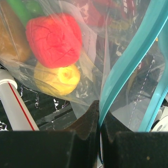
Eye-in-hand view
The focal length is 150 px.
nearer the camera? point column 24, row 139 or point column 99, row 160 Point column 24, row 139.
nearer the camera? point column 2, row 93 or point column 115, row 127 Point column 115, row 127.
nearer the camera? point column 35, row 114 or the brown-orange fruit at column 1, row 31 The brown-orange fruit at column 1, row 31.
